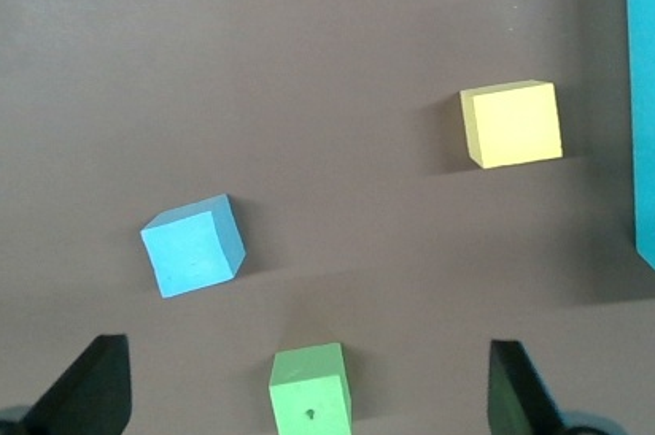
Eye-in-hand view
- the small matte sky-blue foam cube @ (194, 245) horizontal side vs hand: Left
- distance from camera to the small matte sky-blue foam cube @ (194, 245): 49 cm
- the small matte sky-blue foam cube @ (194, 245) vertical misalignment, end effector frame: Down 7 cm
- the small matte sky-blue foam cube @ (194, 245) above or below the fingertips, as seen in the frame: Above
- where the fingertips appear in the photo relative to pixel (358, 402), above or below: Above
